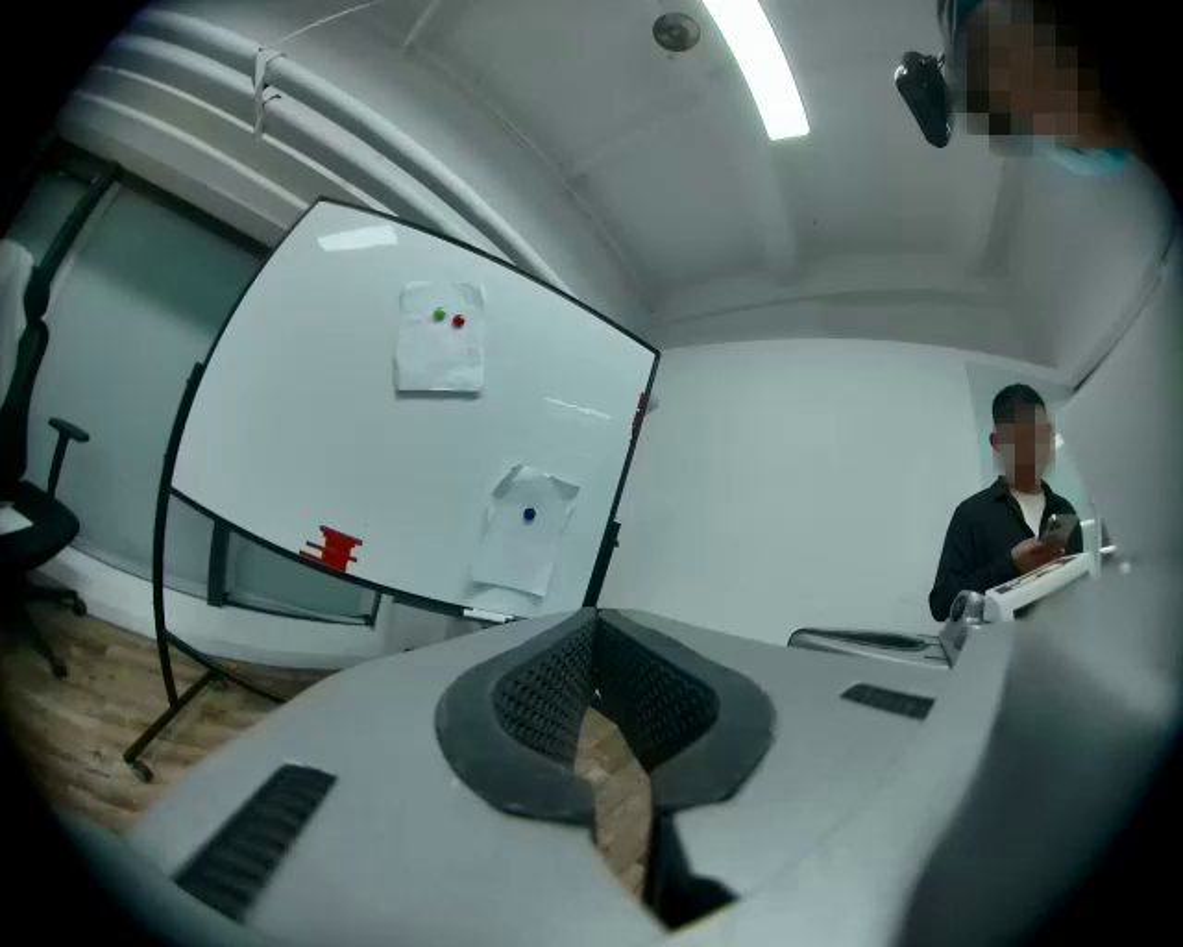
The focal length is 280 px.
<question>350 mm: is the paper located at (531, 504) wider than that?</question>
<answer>No.</answer>
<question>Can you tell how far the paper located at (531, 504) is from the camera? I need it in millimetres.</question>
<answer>Roughly 687 mm from the viewpoint.</answer>
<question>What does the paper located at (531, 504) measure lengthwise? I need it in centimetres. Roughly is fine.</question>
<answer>Around 30 cm, longest side.</answer>
